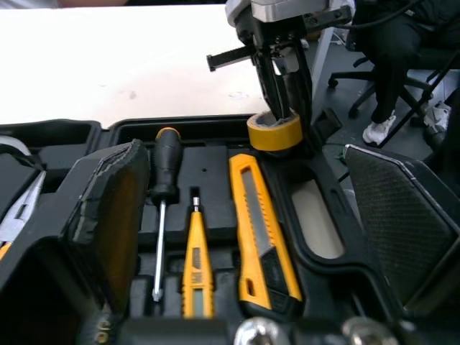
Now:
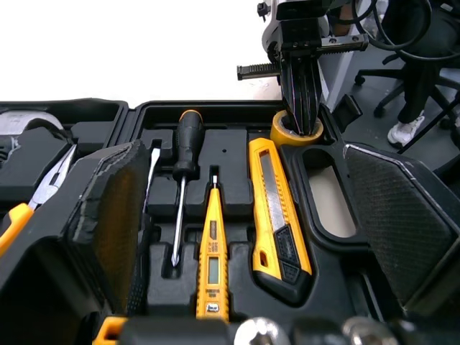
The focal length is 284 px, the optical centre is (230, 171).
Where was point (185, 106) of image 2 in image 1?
[162, 124]
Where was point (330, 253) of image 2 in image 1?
[318, 276]
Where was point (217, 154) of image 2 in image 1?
[197, 174]
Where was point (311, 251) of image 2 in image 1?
[299, 275]
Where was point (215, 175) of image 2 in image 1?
[196, 197]
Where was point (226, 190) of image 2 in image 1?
[207, 213]
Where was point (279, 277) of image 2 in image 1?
[267, 307]
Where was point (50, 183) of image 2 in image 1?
[16, 217]
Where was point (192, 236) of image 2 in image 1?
[174, 267]
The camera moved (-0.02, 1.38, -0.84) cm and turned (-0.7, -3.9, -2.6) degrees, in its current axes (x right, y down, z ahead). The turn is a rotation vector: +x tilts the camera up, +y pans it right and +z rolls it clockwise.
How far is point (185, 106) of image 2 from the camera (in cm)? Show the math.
Same point in image 1: (162, 124)
Lens distortion: small
With the camera's turn undone = (162, 124) rotated by (0.7, 3.9, 2.6) degrees = (184, 119)
Disparity in y = 119 - 106 = 13 px
Pixels from centre = 119 - 171 = -52 px
Depth = (focal length * move down - pixels from centre * move ahead) / disparity = (284 * 1.38 - (-52) * (-0.84)) / 13 = (391.92 - 43.68) / 13 = 348.24 / 13 = 26.8 cm
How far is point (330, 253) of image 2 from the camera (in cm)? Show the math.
Same point in image 1: (318, 276)
Lens distortion: small
With the camera's turn undone = (318, 276) rotated by (0.7, 3.9, 2.6) degrees = (334, 279)
Disparity in y = 279 - 253 = 26 px
Pixels from centre = 279 - 171 = 108 px
Depth = (focal length * move down - pixels from centre * move ahead) / disparity = (284 * 1.38 - 108 * (-0.84)) / 26 = (391.92 - (-90.72)) / 26 = 482.64 / 26 = 18.6 cm
